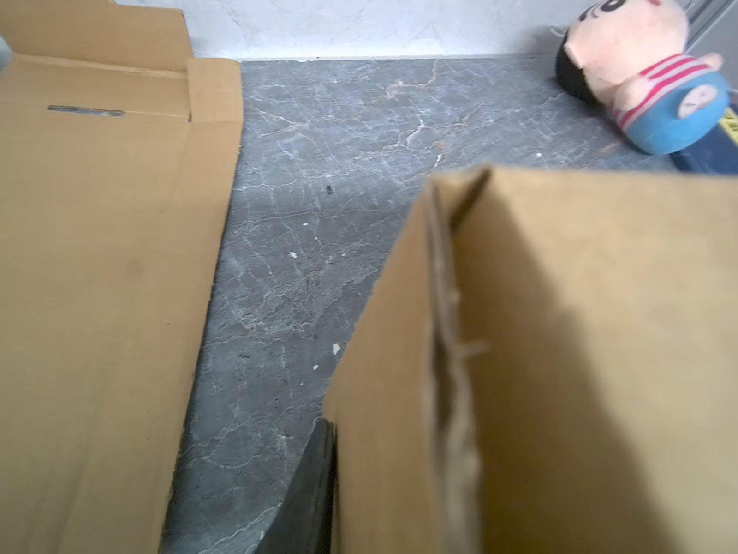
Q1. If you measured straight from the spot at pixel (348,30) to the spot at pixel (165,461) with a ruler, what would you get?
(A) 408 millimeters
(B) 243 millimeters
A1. A

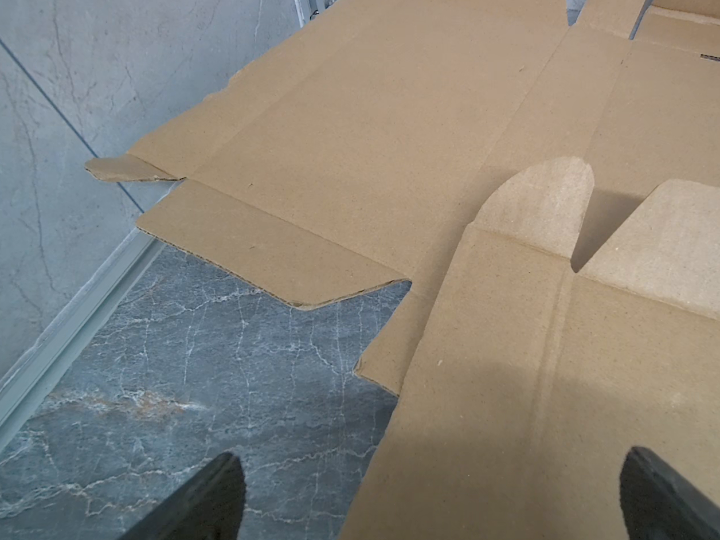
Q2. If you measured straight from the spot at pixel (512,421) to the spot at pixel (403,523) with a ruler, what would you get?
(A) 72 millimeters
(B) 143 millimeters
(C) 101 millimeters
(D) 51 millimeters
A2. D

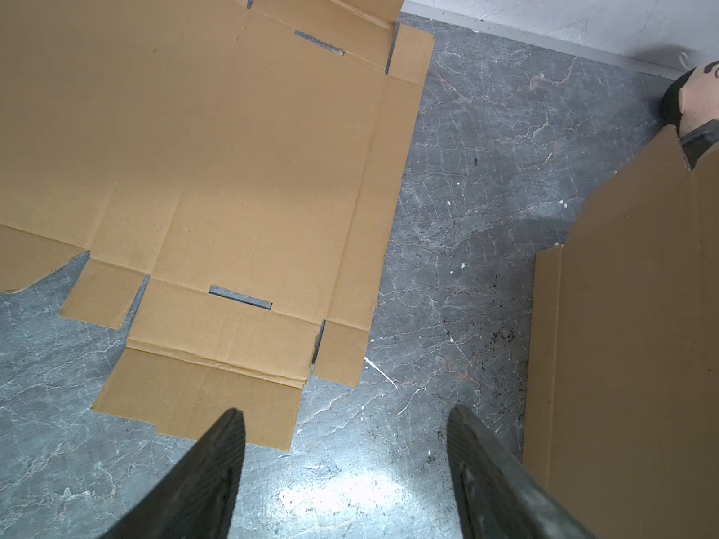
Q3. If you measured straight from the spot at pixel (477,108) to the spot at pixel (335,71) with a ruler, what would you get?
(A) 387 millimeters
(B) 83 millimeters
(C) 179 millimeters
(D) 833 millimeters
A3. C

